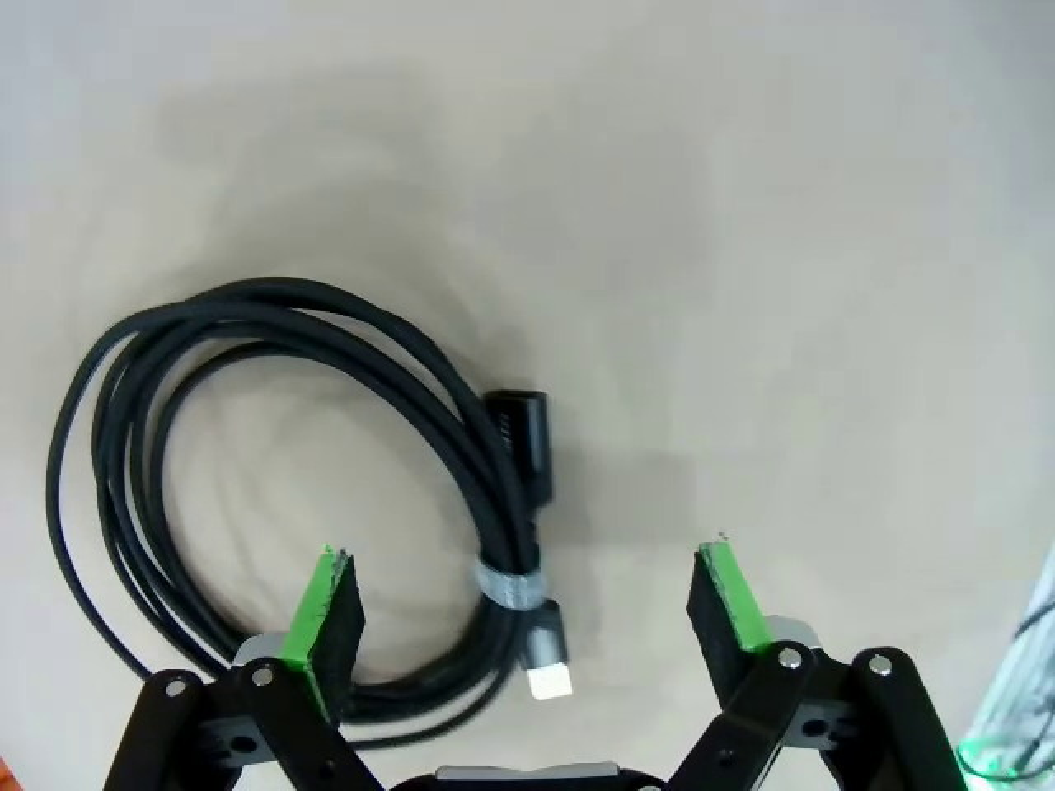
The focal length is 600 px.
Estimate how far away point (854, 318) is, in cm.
15.1
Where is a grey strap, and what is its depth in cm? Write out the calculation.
Pixel: (515, 592)
Endpoints: (477, 580), (545, 593)
Size in pixels = √((545 - 477)² + (593 - 580)²) = 69 px
Actual size ≈ 1.8 cm
Distance = focal length · actual size / size in pixels = 600 · 1.8 / 69 = 15.7 cm
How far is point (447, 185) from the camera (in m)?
0.146
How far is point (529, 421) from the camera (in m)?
0.151
